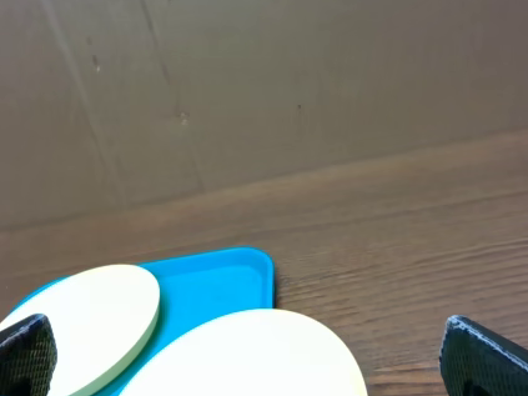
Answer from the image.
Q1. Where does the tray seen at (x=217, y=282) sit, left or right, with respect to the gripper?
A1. Left

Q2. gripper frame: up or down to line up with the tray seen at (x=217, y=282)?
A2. Down

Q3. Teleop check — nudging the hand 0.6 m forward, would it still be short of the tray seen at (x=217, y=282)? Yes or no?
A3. No

